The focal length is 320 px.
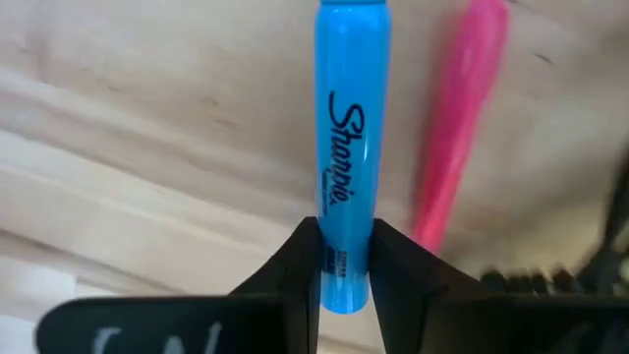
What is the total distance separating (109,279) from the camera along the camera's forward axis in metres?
0.14

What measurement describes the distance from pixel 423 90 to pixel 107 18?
0.09m

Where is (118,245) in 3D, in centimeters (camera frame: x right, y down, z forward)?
(-8.3, 2.7, 13.2)

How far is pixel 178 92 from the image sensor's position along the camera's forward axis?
99mm

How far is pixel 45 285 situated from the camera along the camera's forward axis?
0.487 feet

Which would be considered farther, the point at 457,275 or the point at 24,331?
the point at 24,331

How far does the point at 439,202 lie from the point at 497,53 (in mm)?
49

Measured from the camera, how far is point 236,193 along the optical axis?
0.384ft

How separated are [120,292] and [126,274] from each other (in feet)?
0.05

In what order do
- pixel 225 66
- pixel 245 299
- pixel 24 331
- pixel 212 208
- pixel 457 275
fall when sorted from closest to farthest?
pixel 245 299
pixel 457 275
pixel 225 66
pixel 212 208
pixel 24 331

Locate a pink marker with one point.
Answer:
(457, 128)

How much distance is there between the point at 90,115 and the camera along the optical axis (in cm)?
10.4

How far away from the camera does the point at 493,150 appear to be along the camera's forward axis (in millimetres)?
104

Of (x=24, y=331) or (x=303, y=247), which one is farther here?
(x=24, y=331)

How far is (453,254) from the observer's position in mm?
127

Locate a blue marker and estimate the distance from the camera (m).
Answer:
[350,147], 0.075 m

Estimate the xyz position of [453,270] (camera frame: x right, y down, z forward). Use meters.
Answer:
(0.030, 0.020, 0.069)

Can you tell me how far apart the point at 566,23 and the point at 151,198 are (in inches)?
5.59

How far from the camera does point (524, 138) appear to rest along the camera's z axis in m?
0.10
